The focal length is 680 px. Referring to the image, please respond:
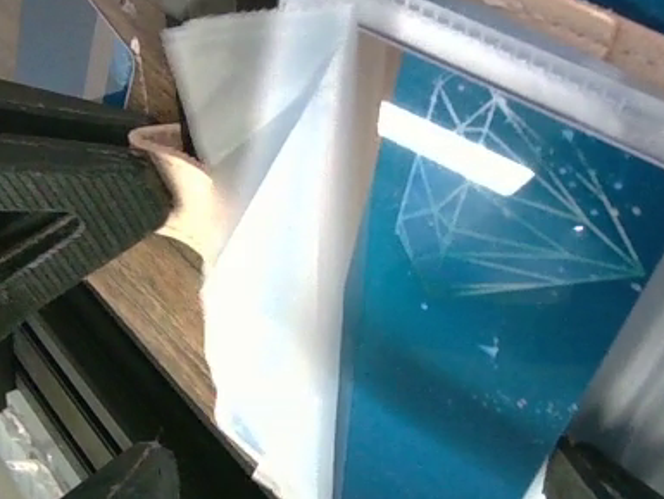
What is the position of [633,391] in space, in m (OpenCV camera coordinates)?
(0.037, 0.017, 0.081)

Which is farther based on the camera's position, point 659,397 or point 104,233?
point 104,233

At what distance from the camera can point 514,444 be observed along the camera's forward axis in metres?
0.093

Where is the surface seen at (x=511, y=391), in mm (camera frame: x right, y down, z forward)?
(24, 19, 89)

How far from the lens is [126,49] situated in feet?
0.505

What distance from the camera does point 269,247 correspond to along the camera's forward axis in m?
0.107

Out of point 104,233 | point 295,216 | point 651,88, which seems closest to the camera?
point 651,88

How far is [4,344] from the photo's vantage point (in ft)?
0.920

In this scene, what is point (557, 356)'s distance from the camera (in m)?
0.083

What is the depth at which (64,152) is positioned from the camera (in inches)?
4.57

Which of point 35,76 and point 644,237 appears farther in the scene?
point 35,76

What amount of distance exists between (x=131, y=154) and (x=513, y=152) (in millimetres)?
71

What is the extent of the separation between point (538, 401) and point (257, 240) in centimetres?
4.9

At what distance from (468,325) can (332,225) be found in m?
0.024

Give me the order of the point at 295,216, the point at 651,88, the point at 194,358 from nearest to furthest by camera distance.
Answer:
the point at 651,88 → the point at 295,216 → the point at 194,358

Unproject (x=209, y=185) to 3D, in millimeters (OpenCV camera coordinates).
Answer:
(-21, -11, 114)

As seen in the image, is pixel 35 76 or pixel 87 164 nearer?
pixel 87 164

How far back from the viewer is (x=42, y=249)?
0.420 feet

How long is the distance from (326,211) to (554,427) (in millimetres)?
42

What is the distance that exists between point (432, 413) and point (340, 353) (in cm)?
1.7

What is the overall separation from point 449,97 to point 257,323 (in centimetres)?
5.5

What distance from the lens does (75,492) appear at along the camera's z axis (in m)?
0.077

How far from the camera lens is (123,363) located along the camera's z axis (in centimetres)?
23.0
